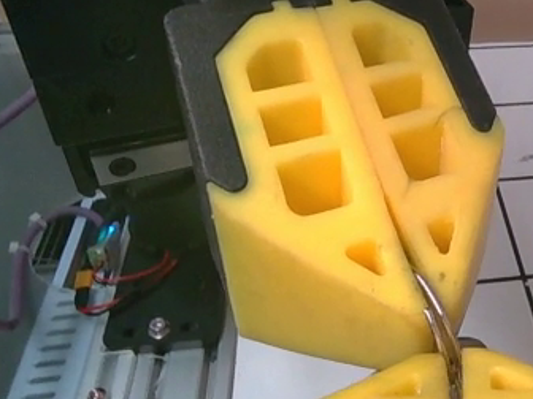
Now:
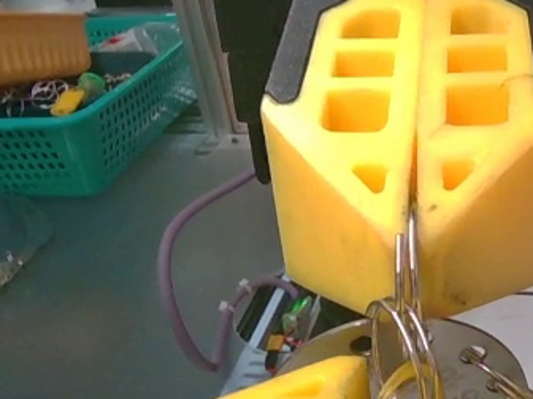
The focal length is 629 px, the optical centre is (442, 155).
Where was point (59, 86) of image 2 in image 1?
out of view
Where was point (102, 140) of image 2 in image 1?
out of view
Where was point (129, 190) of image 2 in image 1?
out of view
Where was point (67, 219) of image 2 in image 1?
out of view
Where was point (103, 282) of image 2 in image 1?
out of view
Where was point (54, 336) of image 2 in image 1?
out of view
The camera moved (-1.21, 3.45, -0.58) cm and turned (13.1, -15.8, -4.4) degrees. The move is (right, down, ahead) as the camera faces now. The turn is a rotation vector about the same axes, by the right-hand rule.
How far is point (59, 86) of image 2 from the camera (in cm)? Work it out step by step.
In image 1: out of view, so can't triangulate
Depth by eye ≈ 64.8 cm
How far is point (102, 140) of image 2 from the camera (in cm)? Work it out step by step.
In image 1: out of view, so can't triangulate
Depth by eye ≈ 63.3 cm
